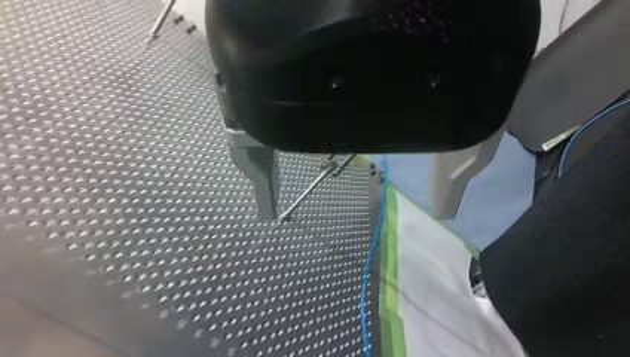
<question>Measure how much further back the spot at pixel <531, 75> is relative to the spot at pixel <15, 67>.</question>
<answer>It's 96.5 centimetres farther away.</answer>
<question>What distance is there between the spot at pixel <452, 226> and the spot at pixel <176, 258>?</question>
<answer>82.8 centimetres or so.</answer>
<question>Report the depth value at the spot at pixel <452, 226>.</question>
<answer>It's roughly 116.2 centimetres from the lens.</answer>
<question>Estimate the distance that separates the spot at pixel <360, 330> and the spot at pixel <531, 75>.</question>
<answer>They're about 123.1 centimetres apart.</answer>
<question>How far away does the spot at pixel <422, 255> sit from the point where this was shot?</question>
<answer>Depth: 93.6 centimetres.</answer>
